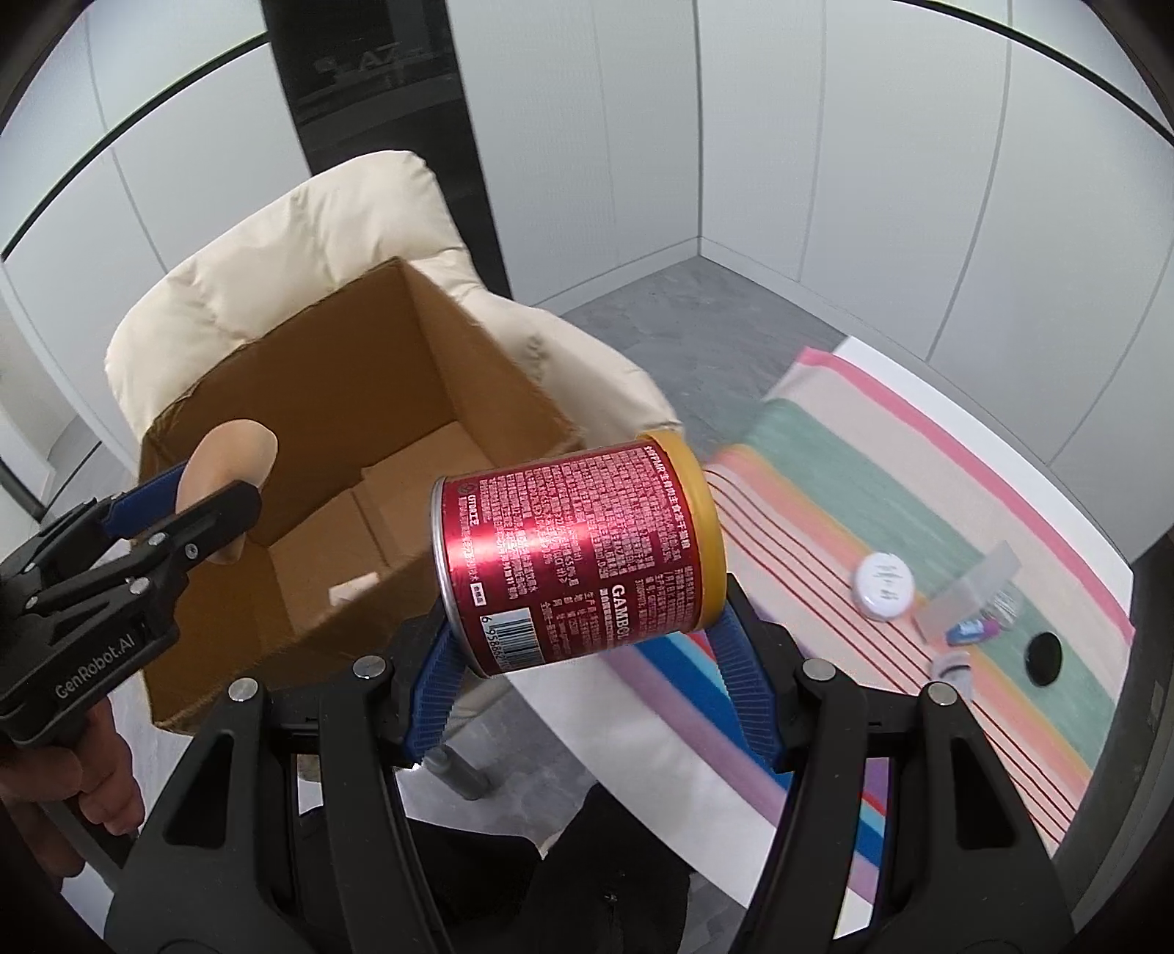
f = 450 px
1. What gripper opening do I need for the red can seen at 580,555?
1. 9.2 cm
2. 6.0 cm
2
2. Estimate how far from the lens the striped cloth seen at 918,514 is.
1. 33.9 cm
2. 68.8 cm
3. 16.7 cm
1
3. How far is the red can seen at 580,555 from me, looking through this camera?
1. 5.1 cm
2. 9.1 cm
2
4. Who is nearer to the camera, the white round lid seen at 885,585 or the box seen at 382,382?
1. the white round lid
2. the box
1
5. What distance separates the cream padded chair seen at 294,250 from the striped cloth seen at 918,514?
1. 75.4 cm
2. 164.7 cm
1
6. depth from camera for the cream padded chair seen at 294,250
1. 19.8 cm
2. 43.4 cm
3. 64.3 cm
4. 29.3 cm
2
